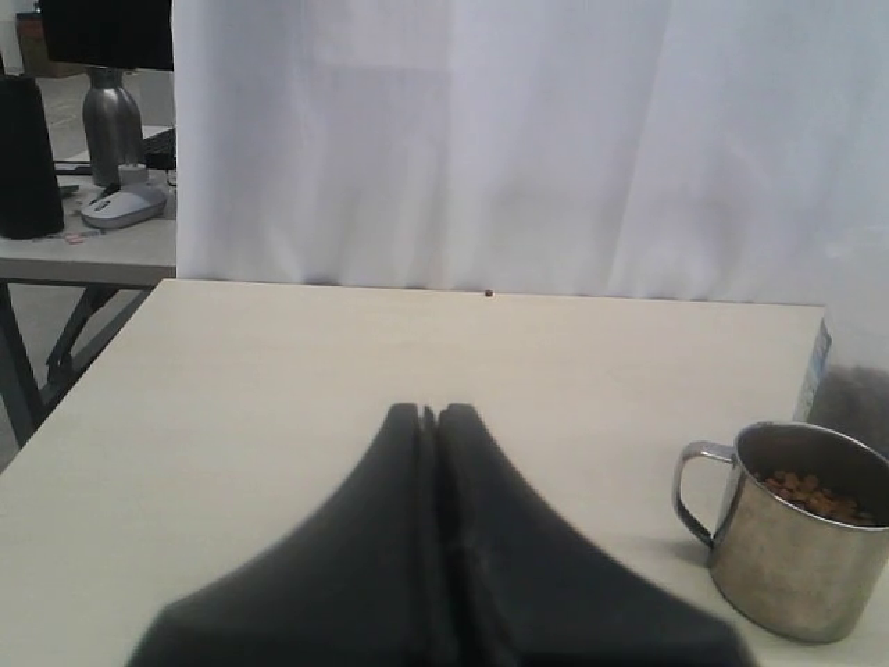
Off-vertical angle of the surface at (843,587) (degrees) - 2°
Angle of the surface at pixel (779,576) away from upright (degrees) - 2°
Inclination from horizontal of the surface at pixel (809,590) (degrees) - 88°
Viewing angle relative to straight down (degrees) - 62°
